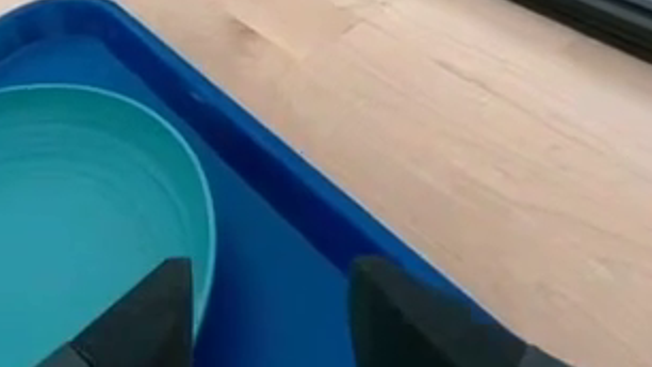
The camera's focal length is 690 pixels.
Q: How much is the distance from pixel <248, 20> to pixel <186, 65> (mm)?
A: 68 mm.
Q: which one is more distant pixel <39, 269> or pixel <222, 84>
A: Pixel <222, 84>.
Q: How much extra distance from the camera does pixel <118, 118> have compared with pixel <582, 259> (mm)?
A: 55 mm.
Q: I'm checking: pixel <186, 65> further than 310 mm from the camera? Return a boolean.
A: True
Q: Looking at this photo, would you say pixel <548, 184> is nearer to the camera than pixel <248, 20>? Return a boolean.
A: True
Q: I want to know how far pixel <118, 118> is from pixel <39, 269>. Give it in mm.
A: 91 mm.
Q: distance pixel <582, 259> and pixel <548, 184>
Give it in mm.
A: 41 mm.
